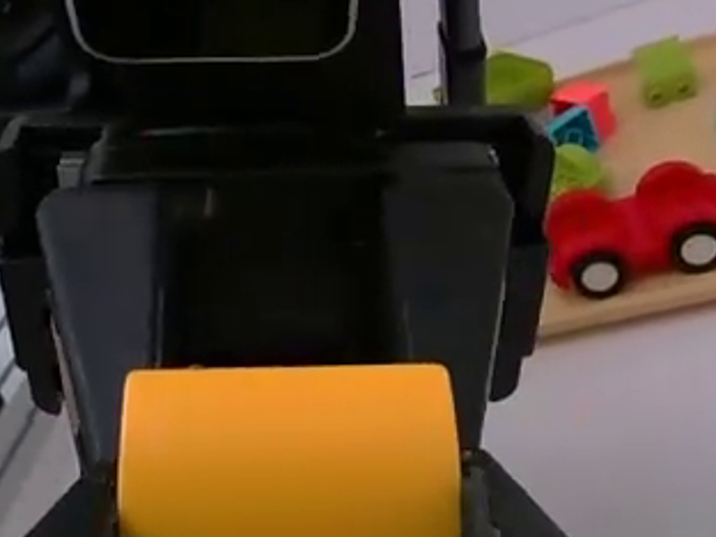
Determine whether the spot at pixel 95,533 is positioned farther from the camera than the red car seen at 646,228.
No
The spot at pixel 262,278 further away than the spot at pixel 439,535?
Yes
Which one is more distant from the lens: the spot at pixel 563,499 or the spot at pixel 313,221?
The spot at pixel 563,499, I'd say.
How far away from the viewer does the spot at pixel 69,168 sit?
It's 15.8 cm away.
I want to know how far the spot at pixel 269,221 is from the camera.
About 15.0 cm from the camera.
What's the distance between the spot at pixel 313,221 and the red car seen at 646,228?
Roughly 33.9 cm in a straight line.
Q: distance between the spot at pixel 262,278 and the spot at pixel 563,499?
About 26.5 cm.
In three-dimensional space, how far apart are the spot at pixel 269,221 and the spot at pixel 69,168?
The distance is about 3.9 cm.
